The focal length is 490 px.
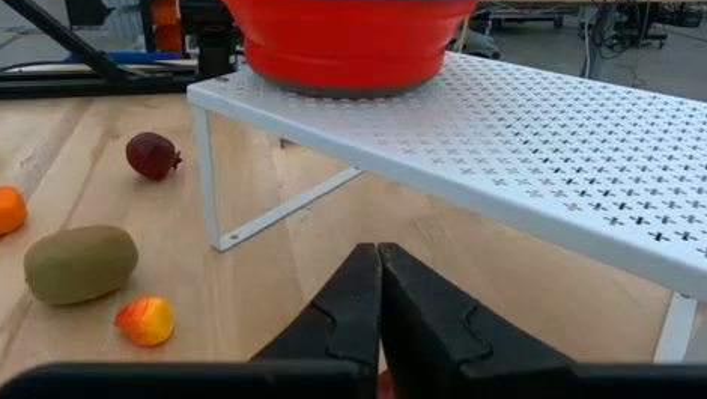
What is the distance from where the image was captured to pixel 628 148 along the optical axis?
0.259 meters

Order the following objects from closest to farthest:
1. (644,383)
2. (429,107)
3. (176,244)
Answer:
(644,383)
(429,107)
(176,244)

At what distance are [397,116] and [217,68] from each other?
1.685 ft

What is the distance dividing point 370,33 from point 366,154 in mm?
66

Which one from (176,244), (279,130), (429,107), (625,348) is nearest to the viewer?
(279,130)

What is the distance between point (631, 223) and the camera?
0.196 m

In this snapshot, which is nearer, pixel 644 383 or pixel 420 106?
pixel 644 383

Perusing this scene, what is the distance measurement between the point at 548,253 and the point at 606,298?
0.193 feet

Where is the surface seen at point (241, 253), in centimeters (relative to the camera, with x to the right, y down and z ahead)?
(-9.0, 4.3, 38.7)

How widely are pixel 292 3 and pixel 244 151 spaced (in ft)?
1.058

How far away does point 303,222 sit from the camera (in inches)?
16.97

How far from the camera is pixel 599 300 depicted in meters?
0.362

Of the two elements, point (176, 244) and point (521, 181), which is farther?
point (176, 244)

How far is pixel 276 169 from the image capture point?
51.4 cm

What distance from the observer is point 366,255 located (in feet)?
0.319

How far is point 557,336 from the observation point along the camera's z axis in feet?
1.085

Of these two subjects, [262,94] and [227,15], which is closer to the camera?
[262,94]

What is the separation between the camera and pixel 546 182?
0.733 feet

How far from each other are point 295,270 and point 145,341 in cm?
12.0

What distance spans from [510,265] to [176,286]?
256 millimetres

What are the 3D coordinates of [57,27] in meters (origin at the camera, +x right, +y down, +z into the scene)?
(-0.396, -0.230, 0.619)

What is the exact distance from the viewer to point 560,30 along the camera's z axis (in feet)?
15.244

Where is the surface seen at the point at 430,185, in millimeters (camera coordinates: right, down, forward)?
(36, -7, 230)
